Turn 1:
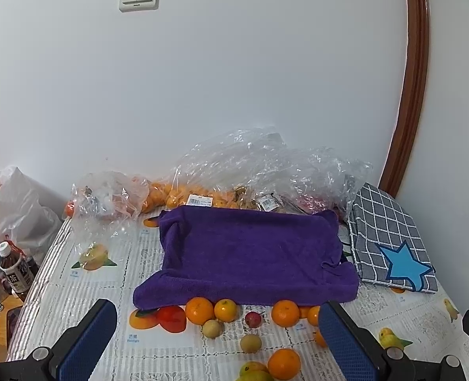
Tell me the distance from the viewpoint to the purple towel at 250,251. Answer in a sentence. I'd say 452 mm.
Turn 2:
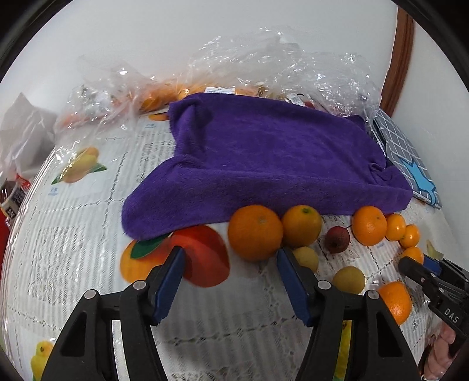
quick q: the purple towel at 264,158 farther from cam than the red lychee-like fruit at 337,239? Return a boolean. true
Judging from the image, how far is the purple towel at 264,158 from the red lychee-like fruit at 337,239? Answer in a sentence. I'd say 120 mm.
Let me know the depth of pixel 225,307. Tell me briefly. Around 103 mm.
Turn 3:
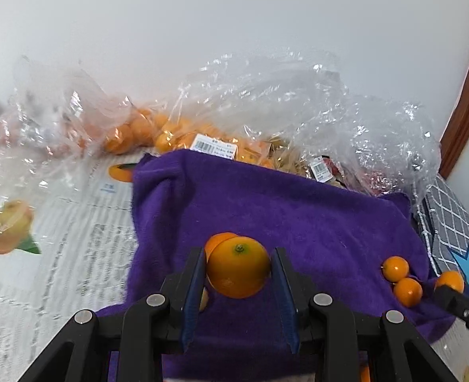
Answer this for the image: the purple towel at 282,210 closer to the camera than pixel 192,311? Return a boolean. false
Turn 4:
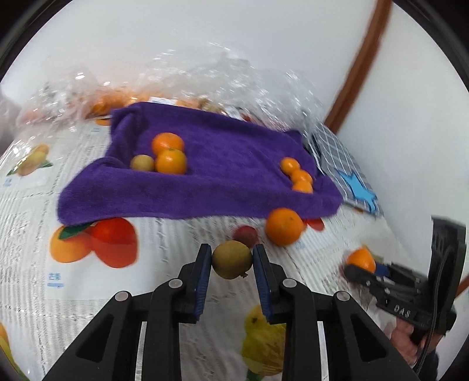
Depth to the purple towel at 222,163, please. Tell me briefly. About 252 mm.
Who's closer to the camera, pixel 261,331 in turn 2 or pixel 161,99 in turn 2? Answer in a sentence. The nearer one is pixel 261,331 in turn 2.
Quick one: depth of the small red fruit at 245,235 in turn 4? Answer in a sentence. I'd say 159 mm.
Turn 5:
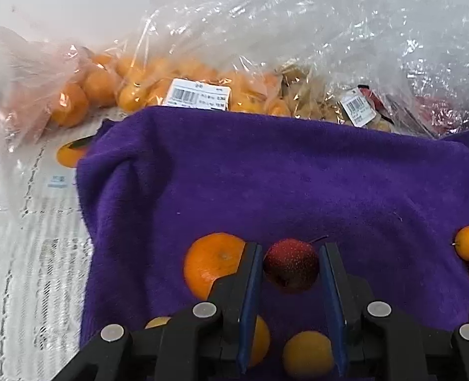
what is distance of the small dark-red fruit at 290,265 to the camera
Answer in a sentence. Its depth is about 115 mm.
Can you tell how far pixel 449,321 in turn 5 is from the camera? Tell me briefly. Around 159 mm.
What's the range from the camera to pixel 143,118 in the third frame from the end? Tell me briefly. About 320 mm from the camera.
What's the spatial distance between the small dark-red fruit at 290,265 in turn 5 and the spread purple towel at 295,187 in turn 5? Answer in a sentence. My estimate is 126 mm.
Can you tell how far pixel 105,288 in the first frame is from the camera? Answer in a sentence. Pixel 105,288 in the first frame sits about 326 mm away.
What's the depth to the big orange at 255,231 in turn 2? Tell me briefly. Around 112 mm.
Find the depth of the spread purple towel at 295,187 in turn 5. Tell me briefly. Depth: 234 mm.
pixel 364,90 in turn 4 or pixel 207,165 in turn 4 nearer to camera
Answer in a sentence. Pixel 207,165 in turn 4 is closer to the camera.
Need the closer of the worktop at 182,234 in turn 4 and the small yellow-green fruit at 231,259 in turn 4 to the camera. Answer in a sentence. It looks like the small yellow-green fruit is nearer.
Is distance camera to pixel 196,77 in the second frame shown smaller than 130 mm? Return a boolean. false
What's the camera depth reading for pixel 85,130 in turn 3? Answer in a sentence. It's roughly 225 mm from the lens.
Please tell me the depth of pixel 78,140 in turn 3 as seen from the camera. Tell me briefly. 218 mm or so.
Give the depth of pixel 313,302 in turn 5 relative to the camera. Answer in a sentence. The camera is 170 mm from pixel 313,302 in turn 5.
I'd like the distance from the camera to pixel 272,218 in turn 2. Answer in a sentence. I'd estimate 119 mm.
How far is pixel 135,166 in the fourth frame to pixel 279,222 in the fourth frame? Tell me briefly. Roughly 159 mm.
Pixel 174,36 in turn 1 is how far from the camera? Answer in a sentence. It's 477 mm away.
